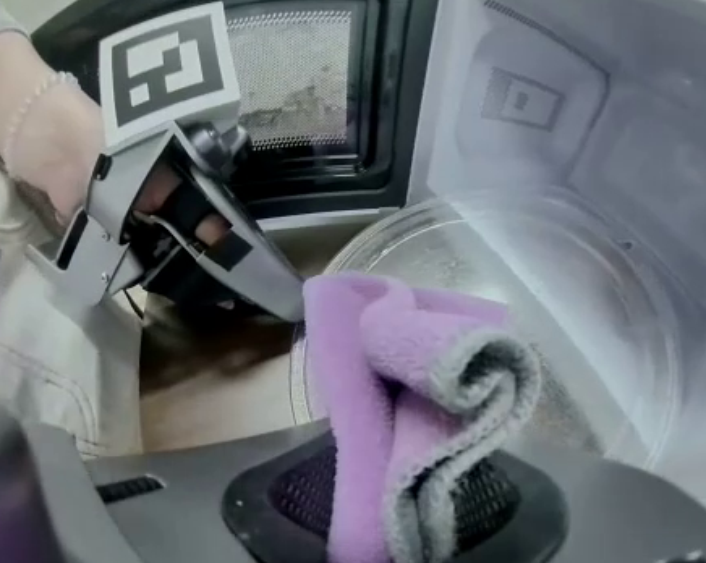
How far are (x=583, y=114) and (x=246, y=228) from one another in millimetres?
408

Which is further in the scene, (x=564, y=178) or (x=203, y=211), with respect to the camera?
(x=564, y=178)

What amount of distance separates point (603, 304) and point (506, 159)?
20.8 centimetres

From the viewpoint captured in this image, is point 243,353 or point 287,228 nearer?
point 243,353

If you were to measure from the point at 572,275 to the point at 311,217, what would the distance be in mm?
247

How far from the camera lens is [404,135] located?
0.660 ft

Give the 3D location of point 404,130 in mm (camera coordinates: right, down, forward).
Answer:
(40, -135, 198)

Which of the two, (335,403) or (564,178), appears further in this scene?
(564,178)

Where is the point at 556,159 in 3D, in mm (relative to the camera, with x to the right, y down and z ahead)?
(274, -181, 253)

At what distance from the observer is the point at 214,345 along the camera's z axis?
0.574 ft

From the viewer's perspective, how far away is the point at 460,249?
0.176 m

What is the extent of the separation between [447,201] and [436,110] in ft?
0.265

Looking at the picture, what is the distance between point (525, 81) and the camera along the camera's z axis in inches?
7.32

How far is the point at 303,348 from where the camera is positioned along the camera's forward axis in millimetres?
161

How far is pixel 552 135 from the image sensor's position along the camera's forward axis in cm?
23.7

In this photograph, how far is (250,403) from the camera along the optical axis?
0.148 metres

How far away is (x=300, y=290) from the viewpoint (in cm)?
15.3
